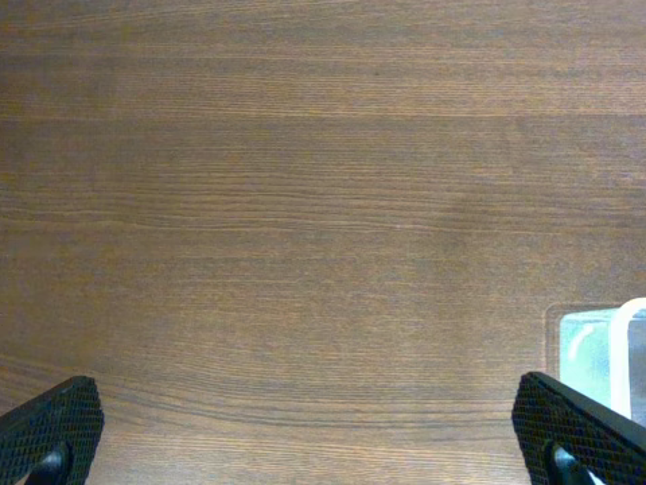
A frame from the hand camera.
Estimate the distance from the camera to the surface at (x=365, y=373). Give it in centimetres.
approximately 36.3 cm
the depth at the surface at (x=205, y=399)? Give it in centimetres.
approximately 36.8 cm
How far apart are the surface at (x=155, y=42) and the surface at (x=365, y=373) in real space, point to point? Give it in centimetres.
approximately 37.0 cm
